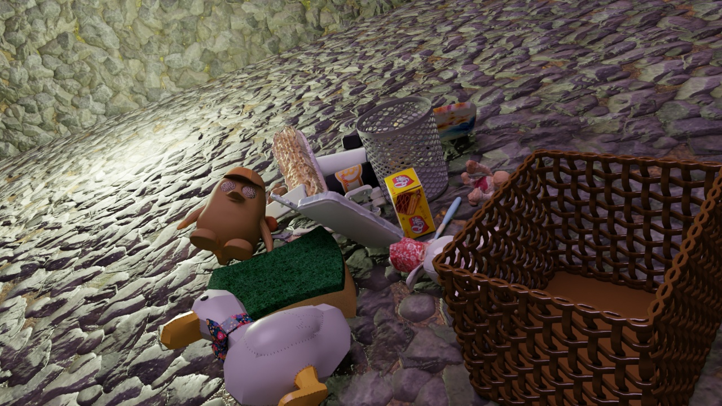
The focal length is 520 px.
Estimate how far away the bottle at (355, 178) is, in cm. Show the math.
Edge pixels: (327, 188), (375, 173)
True size across the line of sight ≈ 11.5 cm
Apparent size = √((375 - 327)² + (188 - 173)²) = 50 px
Depth = focal length · true size / apparent size = 520 · 11.5 / 50 = 119.6 cm
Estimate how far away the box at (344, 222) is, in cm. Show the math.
Edge pixels: (271, 196), (403, 237)
True size across the line of sight ≈ 24.9 cm
Apparent size = √((403 - 271)² + (237 - 196)²) = 138 px
Depth = focal length · true size / apparent size = 520 · 24.9 / 138 = 93.8 cm
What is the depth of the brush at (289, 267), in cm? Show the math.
Edge pixels: (207, 287), (355, 287)
True size across the line of sight ≈ 25.8 cm
Apparent size = 355 - 207 = 148 px
Depth = focal length · true size / apparent size = 520 · 25.8 / 148 = 90.6 cm
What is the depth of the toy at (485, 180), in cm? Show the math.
Edge pixels: (465, 163), (508, 177)
True size across the line of sight ≈ 8.6 cm
Apparent size = √((508 - 465)² + (177 - 163)²) = 45 px
Depth = focal length · true size / apparent size = 520 · 8.6 / 45 = 99.4 cm
